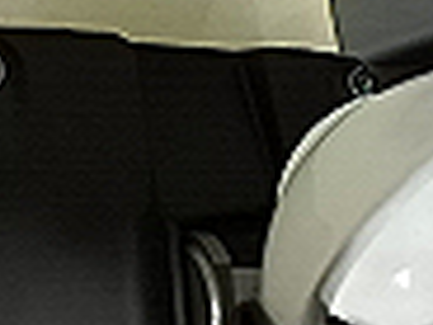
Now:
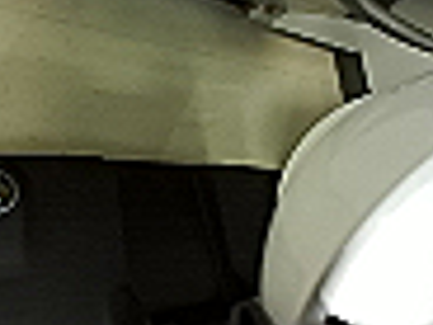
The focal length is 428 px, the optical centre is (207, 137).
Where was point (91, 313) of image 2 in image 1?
[100, 215]
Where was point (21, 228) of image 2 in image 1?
[10, 114]
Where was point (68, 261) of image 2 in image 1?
[70, 154]
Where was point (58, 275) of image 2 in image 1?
[58, 170]
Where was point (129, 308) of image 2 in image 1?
[146, 211]
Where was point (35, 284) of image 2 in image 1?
[29, 180]
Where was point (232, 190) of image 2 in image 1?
[285, 80]
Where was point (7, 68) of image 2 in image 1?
out of view
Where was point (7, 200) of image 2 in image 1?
out of view
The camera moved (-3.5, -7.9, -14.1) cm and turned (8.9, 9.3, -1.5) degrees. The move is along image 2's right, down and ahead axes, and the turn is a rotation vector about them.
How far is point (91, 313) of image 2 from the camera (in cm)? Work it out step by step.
In image 1: (100, 215)
Lens distortion: small
With the camera's turn undone = (100, 215) rotated by (-8.9, -9.3, 1.5) degrees = (12, 289)
Shift in x = 12 - 91 = -79 px
Pixels from centre = 12 - 207 = -195 px
Depth = (focal length * move right - pixels from centre * move ahead) / shift = (428 * (-3.5) - (-195) * (-14.1)) / (-79) = (-1498 - 2749.5) / (-79) = -4247.5 / (-79) = 53.8 cm
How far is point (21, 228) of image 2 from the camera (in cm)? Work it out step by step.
In image 1: (10, 114)
Lens distortion: small
With the camera's turn undone = (10, 114) rotated by (-8.9, -9.3, 1.5) degrees = (-83, 175)
Shift in x = -83 - 21 = -104 px
Pixels from centre = -83 - 207 = -290 px
Depth = (focal length * move right - pixels from centre * move ahead) / shift = (428 * (-3.5) - (-290) * (-14.1)) / (-104) = (-1498 - 4089) / (-104) = -5587 / (-104) = 53.7 cm
